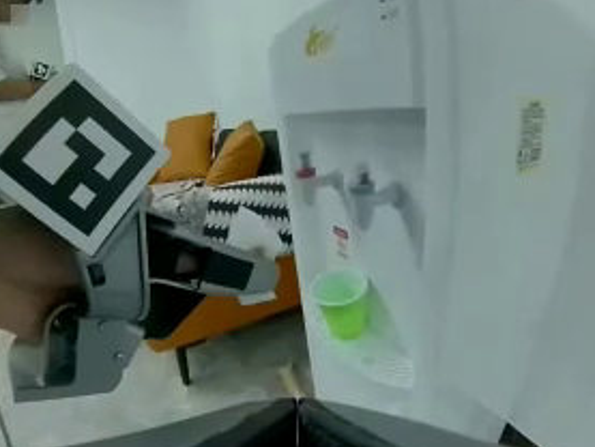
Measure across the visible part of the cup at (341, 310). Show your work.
Physical span ~ 9.3 cm
Opposite edges: (341, 269), (341, 340)
Span in the image = 340 - 269 = 71 px
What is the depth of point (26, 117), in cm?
11.0
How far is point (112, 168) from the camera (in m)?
0.136
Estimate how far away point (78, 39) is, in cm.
220.4
